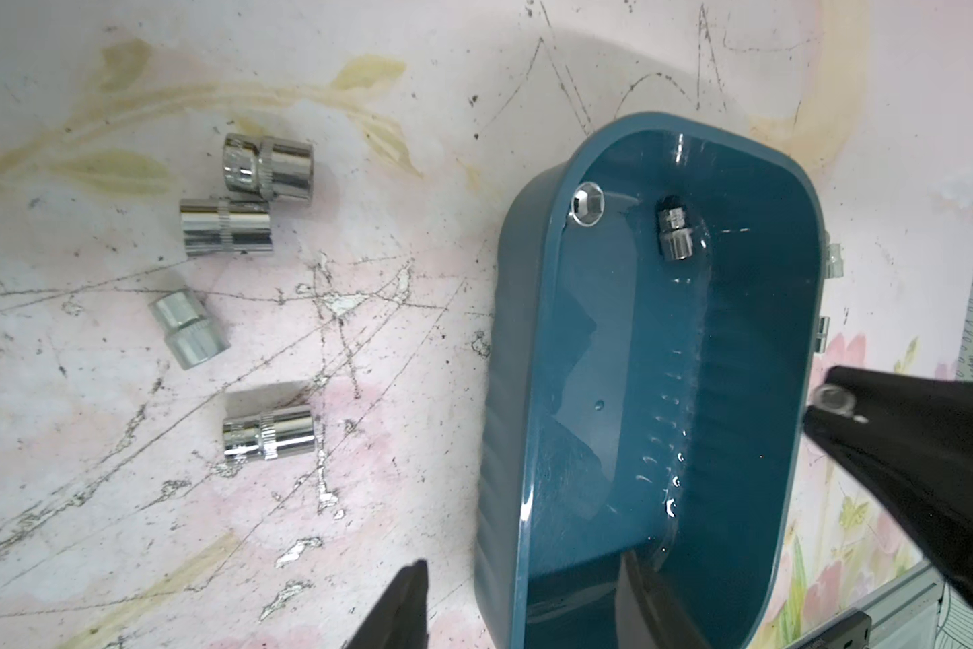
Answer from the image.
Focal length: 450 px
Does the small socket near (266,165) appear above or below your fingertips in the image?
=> The small socket near (266,165) appears above the fingertips in the image.
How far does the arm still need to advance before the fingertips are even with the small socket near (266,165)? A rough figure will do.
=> 9 cm along the approach axis.
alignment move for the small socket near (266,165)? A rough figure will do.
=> About 8 cm to the left and 7 cm up.
